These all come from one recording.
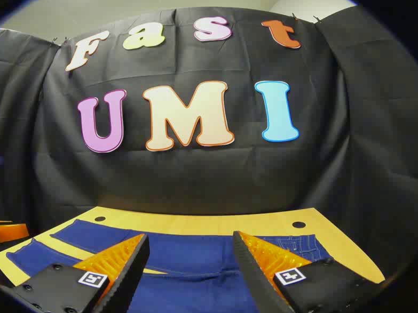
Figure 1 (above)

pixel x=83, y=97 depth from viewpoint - 0.582 m.
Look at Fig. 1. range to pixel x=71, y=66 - 0.544 m.
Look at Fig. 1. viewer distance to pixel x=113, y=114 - 0.601 m.
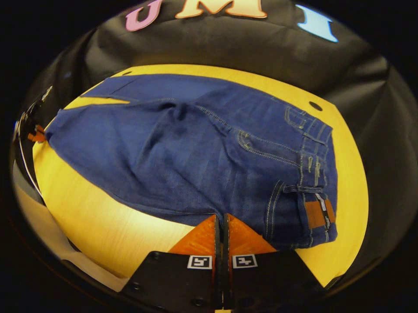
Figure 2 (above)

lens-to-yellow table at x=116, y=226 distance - 0.137 m.
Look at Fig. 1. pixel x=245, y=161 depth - 0.682 m.
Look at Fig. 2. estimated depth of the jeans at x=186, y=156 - 0.191 m.
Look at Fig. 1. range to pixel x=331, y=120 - 0.656 m.
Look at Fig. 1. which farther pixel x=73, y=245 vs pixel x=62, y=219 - Pixel x=62, y=219.
